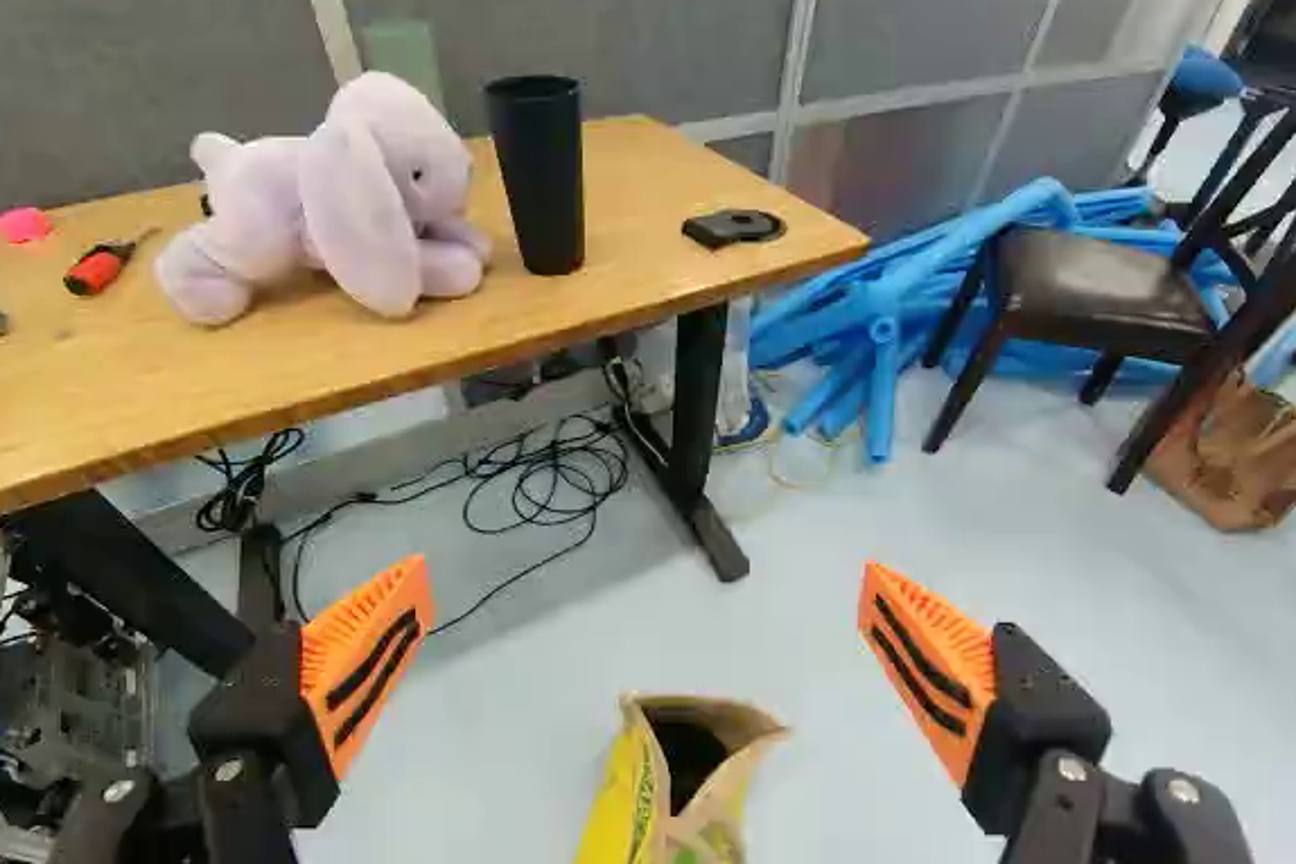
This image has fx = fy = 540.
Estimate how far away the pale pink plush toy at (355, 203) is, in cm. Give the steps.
Real size ≈ 28.7 cm
Edge pixels: (157, 269), (467, 166)
Size in pixels = √((467 − 157)² + (269 − 166)²) = 327 px
Depth = focal length × real size ÷ size in pixels = 540 × 28.7 ÷ 327 = 47.4 cm
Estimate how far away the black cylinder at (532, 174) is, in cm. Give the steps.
Real size ≈ 6.9 cm
Edge pixels: (505, 176), (581, 173)
Size in pixels = √((581 − 505)² + (176 − 173)²) = 76 px
Depth = focal length × real size ÷ size in pixels = 540 × 6.9 ÷ 76 = 49.0 cm
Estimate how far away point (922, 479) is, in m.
1.306
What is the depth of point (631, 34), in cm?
97.9
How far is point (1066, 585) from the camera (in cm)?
110.7
